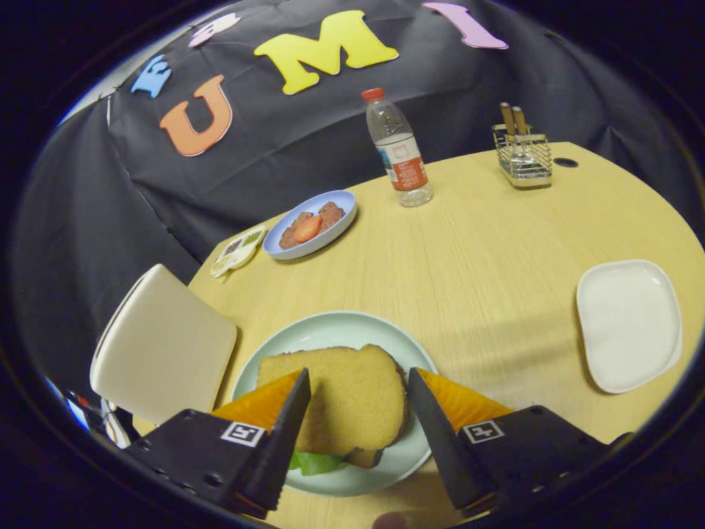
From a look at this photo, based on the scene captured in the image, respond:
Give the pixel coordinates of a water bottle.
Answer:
[399, 150]

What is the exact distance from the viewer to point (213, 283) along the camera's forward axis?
0.52 meters

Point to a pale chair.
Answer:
(164, 349)

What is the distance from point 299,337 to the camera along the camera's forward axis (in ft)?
0.78

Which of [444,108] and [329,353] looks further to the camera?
[444,108]

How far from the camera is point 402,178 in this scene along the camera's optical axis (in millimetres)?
350

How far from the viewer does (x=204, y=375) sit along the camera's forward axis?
215 mm

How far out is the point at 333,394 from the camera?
140mm

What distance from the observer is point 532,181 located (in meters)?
0.27

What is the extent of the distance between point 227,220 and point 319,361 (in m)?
0.83

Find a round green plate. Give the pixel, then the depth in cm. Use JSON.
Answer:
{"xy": [340, 330], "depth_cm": 22.5}

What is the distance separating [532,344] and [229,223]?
3.116 ft

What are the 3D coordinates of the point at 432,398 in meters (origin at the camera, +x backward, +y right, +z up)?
(-0.097, 0.041, -0.079)

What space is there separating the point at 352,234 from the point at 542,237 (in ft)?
0.99

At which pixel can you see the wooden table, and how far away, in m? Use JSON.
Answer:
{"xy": [472, 257], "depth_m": 0.249}

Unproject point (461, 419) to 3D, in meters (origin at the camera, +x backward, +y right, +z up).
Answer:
(-0.073, 0.047, -0.078)

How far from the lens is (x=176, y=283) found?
22.8cm

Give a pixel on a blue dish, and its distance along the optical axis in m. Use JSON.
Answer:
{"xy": [311, 224], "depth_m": 0.445}

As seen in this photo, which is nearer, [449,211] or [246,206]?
[449,211]

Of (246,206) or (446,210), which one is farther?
(246,206)

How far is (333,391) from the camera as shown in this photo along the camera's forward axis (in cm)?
14.2

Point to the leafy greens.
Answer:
(314, 463)

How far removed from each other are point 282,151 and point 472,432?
2.608 ft
